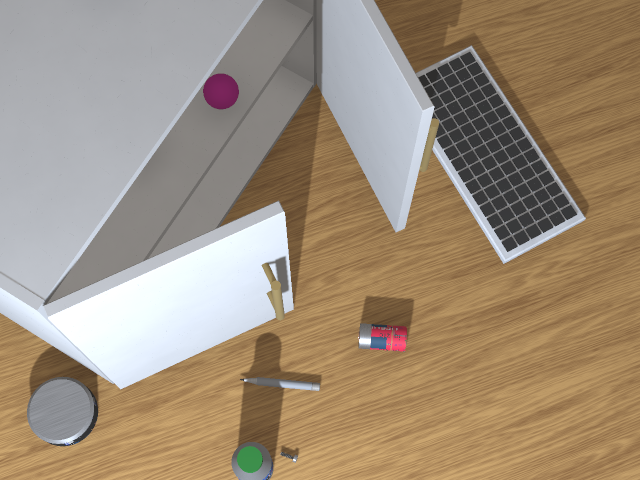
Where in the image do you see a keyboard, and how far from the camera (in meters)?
(495, 158), 1.455 meters

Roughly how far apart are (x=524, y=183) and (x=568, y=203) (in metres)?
0.065

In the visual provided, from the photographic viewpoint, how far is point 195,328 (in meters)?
1.265

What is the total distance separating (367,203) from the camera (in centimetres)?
145.0

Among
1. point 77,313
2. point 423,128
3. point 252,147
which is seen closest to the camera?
point 77,313

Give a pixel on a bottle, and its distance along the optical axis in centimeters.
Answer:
[252,462], 123.9 centimeters

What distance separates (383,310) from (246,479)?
11.66 inches

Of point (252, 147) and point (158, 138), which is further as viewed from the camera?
point (252, 147)

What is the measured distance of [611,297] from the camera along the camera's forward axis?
4.622 ft

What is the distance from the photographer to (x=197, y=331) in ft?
4.205

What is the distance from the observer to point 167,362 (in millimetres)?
1351

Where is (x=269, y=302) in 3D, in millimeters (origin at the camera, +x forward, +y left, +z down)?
(1312, 63, 78)

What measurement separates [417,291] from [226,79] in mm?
393

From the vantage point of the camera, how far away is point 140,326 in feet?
3.795

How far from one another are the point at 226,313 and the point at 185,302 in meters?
0.123

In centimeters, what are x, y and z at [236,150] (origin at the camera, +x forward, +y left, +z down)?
(146.1, 11.6, -12.5)

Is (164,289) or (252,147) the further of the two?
(252,147)

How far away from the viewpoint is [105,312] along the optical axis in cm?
106.0

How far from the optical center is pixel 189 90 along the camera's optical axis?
1.072m
